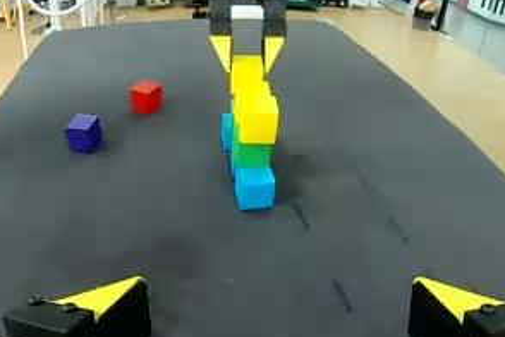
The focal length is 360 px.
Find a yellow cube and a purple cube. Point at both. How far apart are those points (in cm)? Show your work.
Yellow cube: pixel (256, 112), depth ≈ 29.0 cm
Purple cube: pixel (85, 129), depth ≈ 33.7 cm
Gap in the image plane ≈ 19.0 cm
Depth gap = 33.7 - 29.0 = 4.7 cm
Distance = √(gap in the image plane² + depth gap²) = √(19.0² + 4.7²) = 19.6 cm
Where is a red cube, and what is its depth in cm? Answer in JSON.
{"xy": [146, 95], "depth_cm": 41.4}
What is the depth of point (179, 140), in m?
0.39
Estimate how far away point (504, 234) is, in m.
0.33
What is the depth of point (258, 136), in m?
0.30
